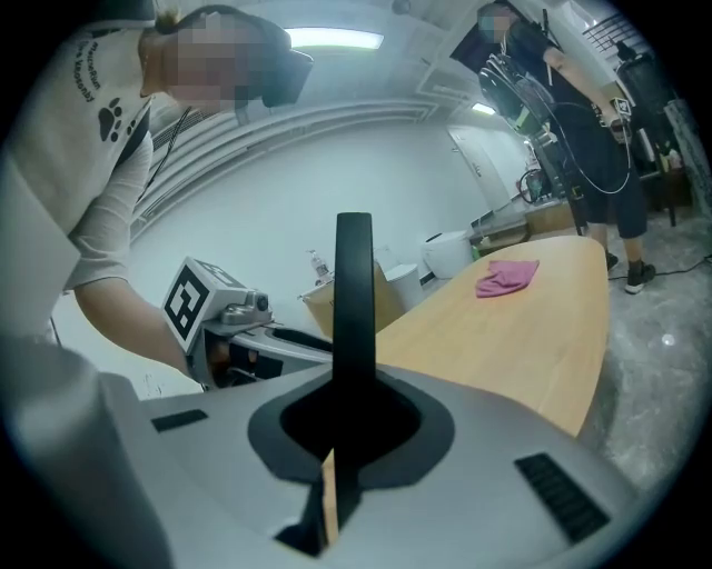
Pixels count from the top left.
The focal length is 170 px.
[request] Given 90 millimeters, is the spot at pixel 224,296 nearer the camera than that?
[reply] No.
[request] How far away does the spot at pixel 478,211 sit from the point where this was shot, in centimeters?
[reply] 251.3 centimeters.
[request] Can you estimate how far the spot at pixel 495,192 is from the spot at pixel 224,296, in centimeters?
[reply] 449.5 centimeters.
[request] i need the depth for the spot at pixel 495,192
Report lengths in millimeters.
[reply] 2720 millimeters.
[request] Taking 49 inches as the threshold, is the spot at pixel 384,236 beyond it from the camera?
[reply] Yes.
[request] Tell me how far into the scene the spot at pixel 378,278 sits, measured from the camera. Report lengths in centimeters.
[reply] 111.0 centimeters.
